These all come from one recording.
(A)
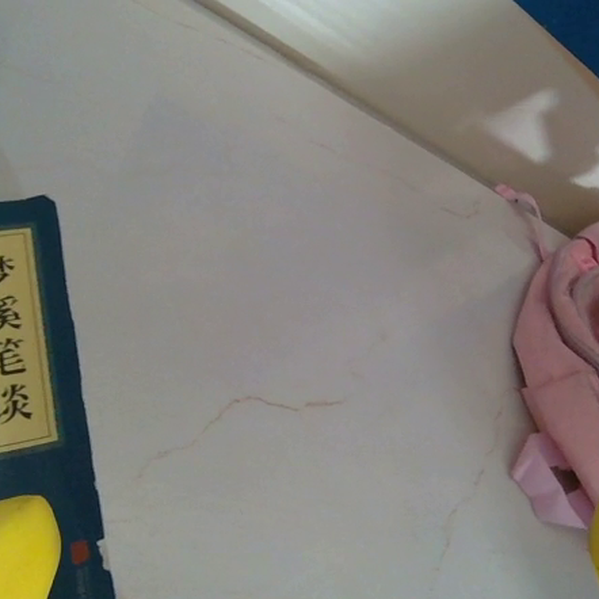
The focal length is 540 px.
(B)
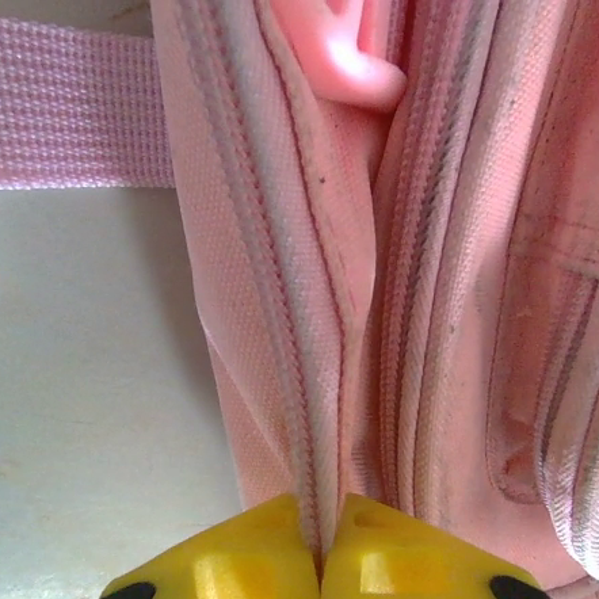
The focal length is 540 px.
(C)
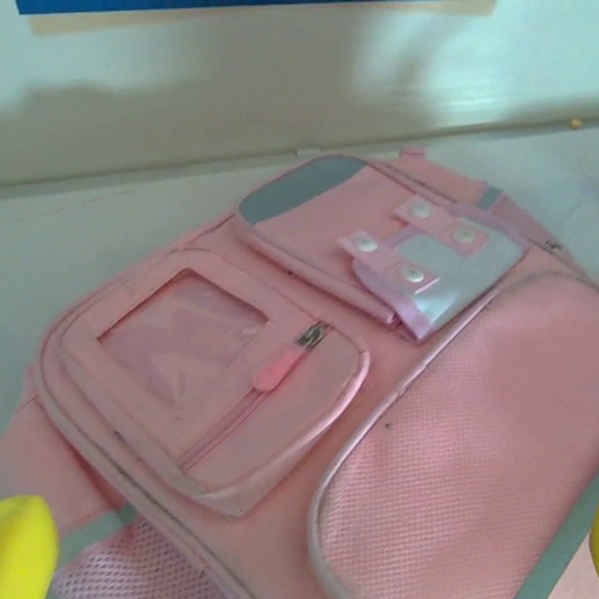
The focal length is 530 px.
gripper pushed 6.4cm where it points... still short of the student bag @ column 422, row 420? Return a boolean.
True
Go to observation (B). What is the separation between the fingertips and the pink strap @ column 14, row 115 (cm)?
Roughly 8.3cm.
